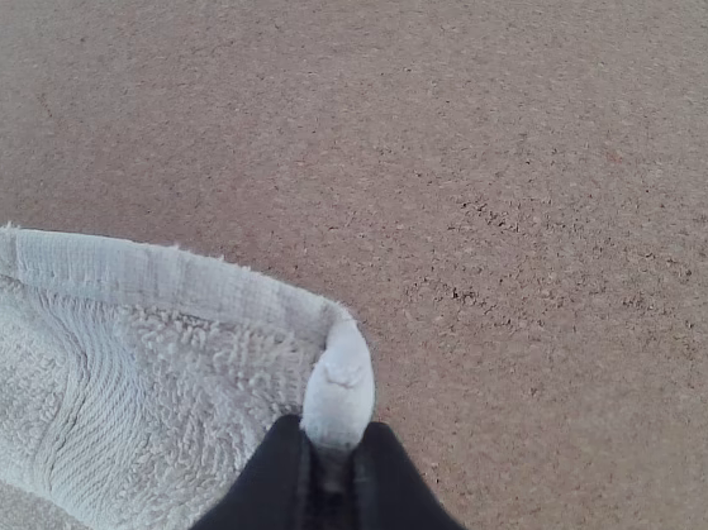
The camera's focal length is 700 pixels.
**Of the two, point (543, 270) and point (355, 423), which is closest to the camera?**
point (355, 423)

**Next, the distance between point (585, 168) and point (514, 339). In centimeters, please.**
5.4 centimetres

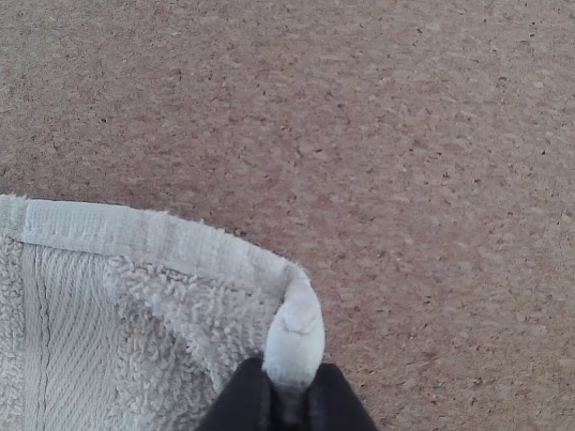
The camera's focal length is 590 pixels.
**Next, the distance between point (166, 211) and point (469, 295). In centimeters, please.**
6.0 centimetres

